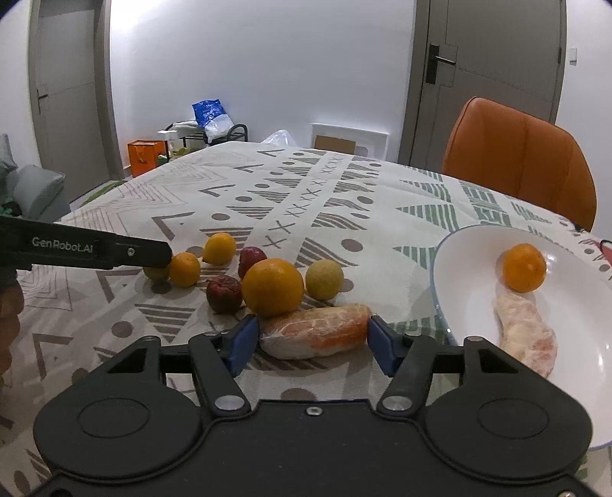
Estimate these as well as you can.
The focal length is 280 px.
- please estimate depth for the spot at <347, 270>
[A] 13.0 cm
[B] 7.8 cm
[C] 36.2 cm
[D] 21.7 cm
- D
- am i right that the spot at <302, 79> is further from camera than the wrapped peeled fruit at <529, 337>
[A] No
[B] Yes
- B
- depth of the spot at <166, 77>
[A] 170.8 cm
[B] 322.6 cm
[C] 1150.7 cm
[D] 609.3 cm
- A
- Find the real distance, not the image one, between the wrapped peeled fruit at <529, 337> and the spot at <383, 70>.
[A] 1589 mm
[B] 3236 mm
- A
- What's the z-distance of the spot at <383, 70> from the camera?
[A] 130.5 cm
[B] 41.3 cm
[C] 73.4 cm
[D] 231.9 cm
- A
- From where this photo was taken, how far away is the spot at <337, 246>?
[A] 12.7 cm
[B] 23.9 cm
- B
